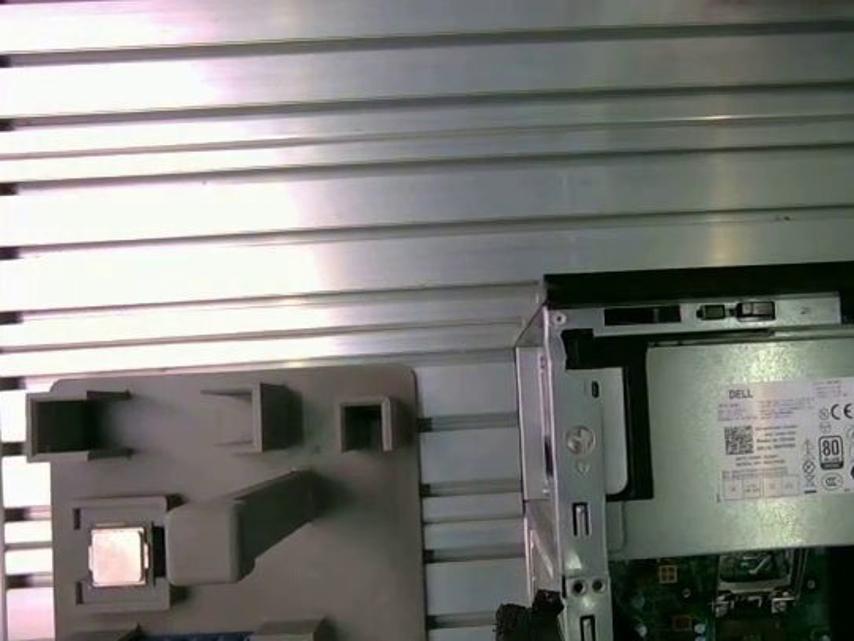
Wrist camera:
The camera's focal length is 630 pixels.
Input: Exceeds 2 cm in width: the cpu?
(a) No
(b) Yes
Output: (b)
Input: In this image, which is closer: the cpu or the power supply?
(a) the cpu
(b) the power supply
Output: (b)
